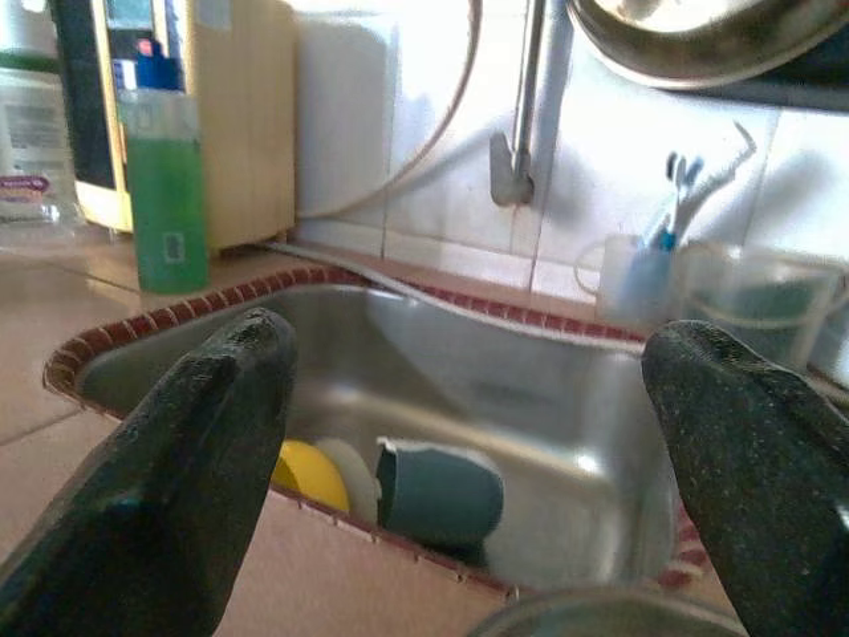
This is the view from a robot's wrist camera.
Whats the length of the green bottle at pixel x=161, y=116
In cm, please. Roughly is fine. Tell me briefly.
The length of the green bottle at pixel x=161, y=116 is about 20 cm.
In this picture, how far from the camera is the round shiny metal bowl at pixel x=658, y=43 (cm)? Roughly is fine. Tell me briefly.
The round shiny metal bowl at pixel x=658, y=43 appears at a camera distance of 42 cm.
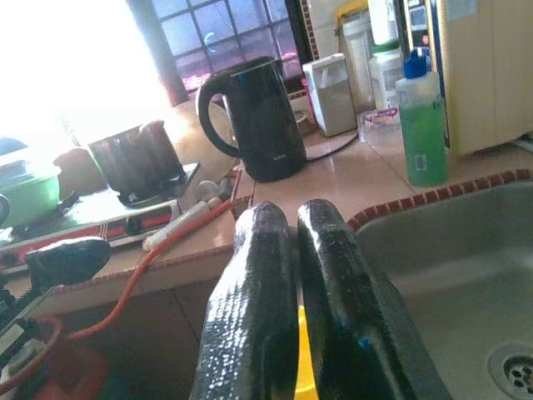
In this picture, how far from the camera is the green bottle at pixel x=419, y=89 (cm)? Roughly is fine. Tell me briefly.
The green bottle at pixel x=419, y=89 appears at a camera distance of 47 cm.
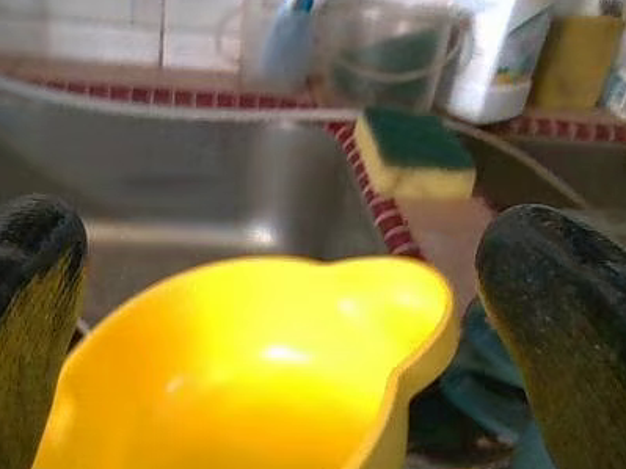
In this picture, how far from the camera is the yellow-green sponge at pixel x=413, y=159 (cm)? Roughly is fine. Tell me briefly.
The yellow-green sponge at pixel x=413, y=159 appears at a camera distance of 43 cm.
